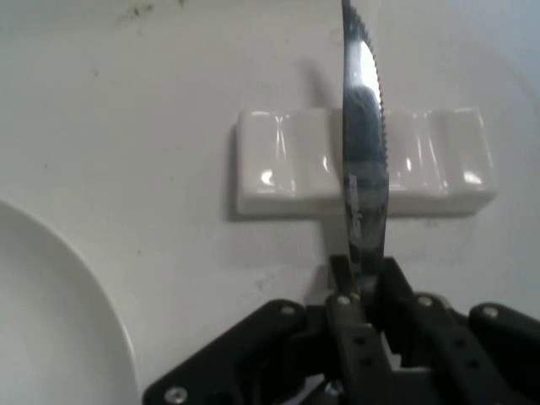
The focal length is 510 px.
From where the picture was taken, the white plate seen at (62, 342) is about 18.8 cm away.
